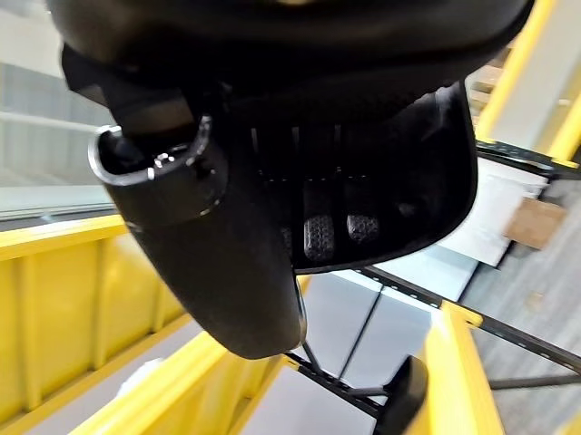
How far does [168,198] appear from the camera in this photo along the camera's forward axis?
0.165 feet

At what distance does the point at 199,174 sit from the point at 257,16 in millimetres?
26

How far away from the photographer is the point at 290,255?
0.307 ft

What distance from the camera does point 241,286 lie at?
0.068 meters

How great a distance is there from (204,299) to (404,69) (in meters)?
0.067

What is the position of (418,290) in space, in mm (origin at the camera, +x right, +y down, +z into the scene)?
(347, 171, 736)

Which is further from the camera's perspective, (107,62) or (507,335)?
(507,335)

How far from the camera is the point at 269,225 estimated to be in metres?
0.067

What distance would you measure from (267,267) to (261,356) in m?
0.042

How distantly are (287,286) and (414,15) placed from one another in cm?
6.3

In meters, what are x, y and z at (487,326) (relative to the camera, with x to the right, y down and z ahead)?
(0.495, 0.251, 0.688)

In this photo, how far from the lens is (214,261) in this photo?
62 millimetres

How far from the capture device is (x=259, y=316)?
0.078 meters

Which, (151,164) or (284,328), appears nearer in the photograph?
(151,164)

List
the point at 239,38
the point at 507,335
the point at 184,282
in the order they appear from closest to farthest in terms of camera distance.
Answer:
1. the point at 239,38
2. the point at 184,282
3. the point at 507,335

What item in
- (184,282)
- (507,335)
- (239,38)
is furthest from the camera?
(507,335)

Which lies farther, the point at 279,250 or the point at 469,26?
the point at 279,250

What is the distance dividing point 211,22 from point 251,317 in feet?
0.219

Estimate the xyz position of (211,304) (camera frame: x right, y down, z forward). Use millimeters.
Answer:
(-20, 20, 71)

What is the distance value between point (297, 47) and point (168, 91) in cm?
2.3

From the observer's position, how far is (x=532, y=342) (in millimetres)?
669

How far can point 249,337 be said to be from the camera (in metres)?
0.084

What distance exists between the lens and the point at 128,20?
0.038m
